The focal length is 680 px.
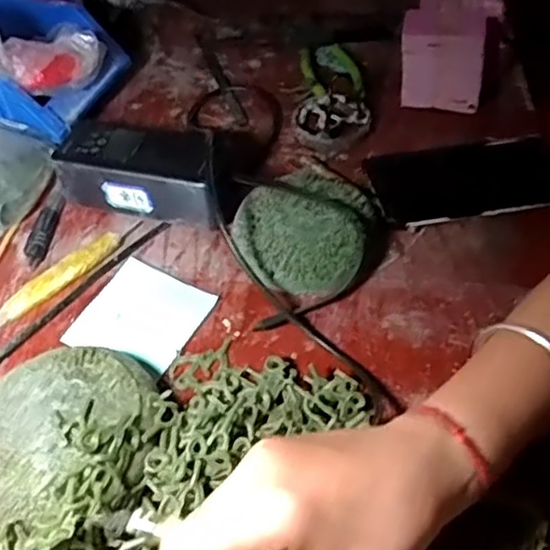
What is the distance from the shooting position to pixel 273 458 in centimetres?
29.1

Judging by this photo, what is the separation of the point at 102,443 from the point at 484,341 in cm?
20.9

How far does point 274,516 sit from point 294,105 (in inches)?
17.09

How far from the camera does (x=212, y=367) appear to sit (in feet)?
1.469

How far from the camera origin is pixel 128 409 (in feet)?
1.291

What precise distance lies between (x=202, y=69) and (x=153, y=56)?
0.063 meters

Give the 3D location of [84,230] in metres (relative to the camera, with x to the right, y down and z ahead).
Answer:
(-0.147, -0.035, 0.535)

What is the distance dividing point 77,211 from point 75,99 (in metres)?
0.103

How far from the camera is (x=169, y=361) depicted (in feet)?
1.481

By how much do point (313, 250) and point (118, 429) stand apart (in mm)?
182

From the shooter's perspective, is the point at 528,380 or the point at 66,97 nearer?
the point at 528,380

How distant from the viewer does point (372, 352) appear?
45.1cm

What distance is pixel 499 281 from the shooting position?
48.3cm

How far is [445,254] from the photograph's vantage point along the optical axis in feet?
1.641

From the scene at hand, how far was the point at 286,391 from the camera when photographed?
1.372ft

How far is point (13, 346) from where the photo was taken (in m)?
0.459

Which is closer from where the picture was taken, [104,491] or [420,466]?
[420,466]

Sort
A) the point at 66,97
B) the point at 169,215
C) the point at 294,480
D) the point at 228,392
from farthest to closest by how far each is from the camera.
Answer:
1. the point at 66,97
2. the point at 169,215
3. the point at 228,392
4. the point at 294,480

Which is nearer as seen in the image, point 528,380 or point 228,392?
point 528,380

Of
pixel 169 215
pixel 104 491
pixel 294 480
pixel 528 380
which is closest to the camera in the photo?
pixel 294 480

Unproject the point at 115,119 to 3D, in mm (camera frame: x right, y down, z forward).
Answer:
(-146, -143, 624)

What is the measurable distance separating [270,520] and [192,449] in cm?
12.2

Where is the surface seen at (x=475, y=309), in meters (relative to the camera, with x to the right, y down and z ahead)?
(0.139, 0.024, 0.468)
